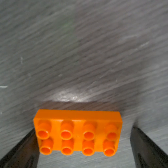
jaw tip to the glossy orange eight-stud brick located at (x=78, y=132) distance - 2 cm
